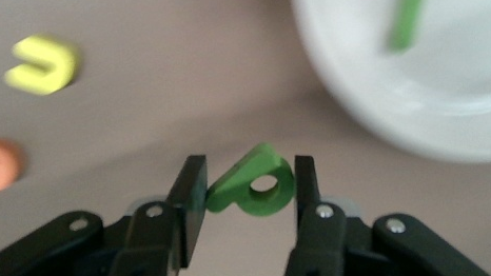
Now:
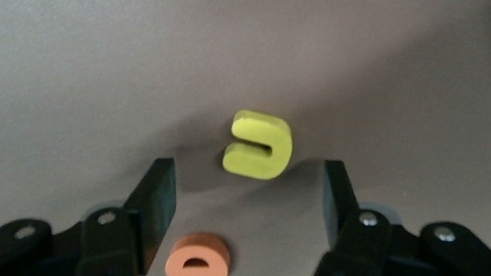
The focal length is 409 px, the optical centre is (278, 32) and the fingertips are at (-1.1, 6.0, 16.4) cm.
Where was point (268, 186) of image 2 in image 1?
[53, 100]
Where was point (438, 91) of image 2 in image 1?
[197, 34]
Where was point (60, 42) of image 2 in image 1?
out of view
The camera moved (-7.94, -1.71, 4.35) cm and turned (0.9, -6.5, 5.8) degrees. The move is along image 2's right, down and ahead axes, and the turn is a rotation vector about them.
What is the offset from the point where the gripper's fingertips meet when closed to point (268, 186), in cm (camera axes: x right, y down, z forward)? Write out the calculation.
Same point in image 1: (53, 100)
Lens distortion: small
With the camera's turn undone = (53, 100) rotated by (-0.9, 6.5, -5.8) degrees = (117, 122)
Disparity in x = 117 − 268 = -151 px
Pixels from centre = 117 − 278 = -161 px
Depth = (focal length × move right − pixels from centre × move ahead) / disparity = (409 × (-7.94) − (-161) × 4.35) / (-151) = (-3247.46 − (-700.35)) / (-151) = -2547.11 / (-151) = 16.9 cm
Right of the camera = (x − centre x) × depth / focal length = (268 − 278) × 16.9 / 409 = -0.4 cm
Down from the camera = (y − centre y) × depth / focal length = (186 − 32) × 16.9 / 409 = 6.4 cm
Offset = (right, down, depth) − fingertips = (-0.4, 6.4, 16.9) − (-1.1, 6.0, 16.4) = (0.7, 0.4, 0.5) cm
Would closing now pinch that exact spot? yes
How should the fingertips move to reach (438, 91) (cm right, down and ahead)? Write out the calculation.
Same point in image 1: (197, 34)
Lens distortion: small
With the camera's turn undone = (197, 34) rotated by (-0.9, 6.5, -5.8) degrees = (245, 46)
Disparity in x = 245 − 438 = -193 px
Pixels from centre = 245 − 278 = -33 px
Depth = (focal length × move right − pixels from centre × move ahead) / disparity = (409 × (-7.94) − (-33) × 4.35) / (-193) = (-3247.46 − (-143.55)) / (-193) = -3103.91 / (-193) = 16.1 cm
Right of the camera = (x − centre x) × depth / focal length = (438 − 278) × 16.1 / 409 = 6.3 cm
Down from the camera = (y − centre y) × depth / focal length = (91 − 32) × 16.1 / 409 = 2.3 cm
Offset = (right, down, depth) − fingertips = (6.3, 2.3, 16.1) − (-1.1, 6.0, 16.4) = (7.4, -3.7, -0.3) cm
Would closing now pinch that exact spot? no
